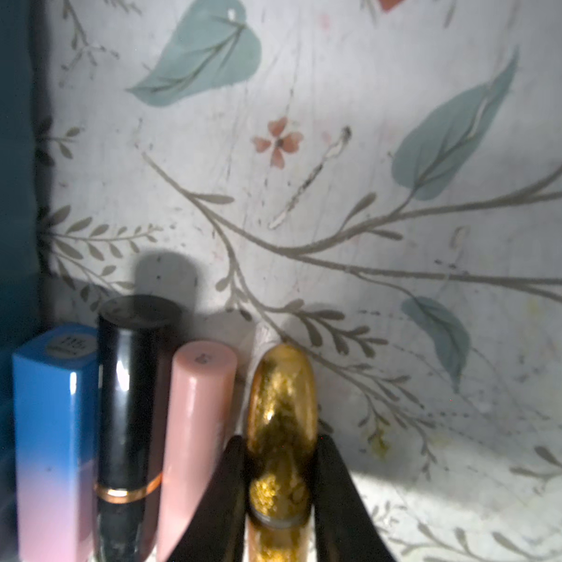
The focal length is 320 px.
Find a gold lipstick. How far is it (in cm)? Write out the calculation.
Position in the image: (281, 422)
Endpoints: (247, 453), (314, 453)
Size in the image = 314 - 247 = 67 px
Actual size ≈ 1.6 cm
Distance = focal length * actual size / size in the image = 320 * 1.6 / 67 = 7.6 cm
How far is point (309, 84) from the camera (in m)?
0.073
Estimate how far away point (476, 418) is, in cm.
8.6
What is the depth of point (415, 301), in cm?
8.1
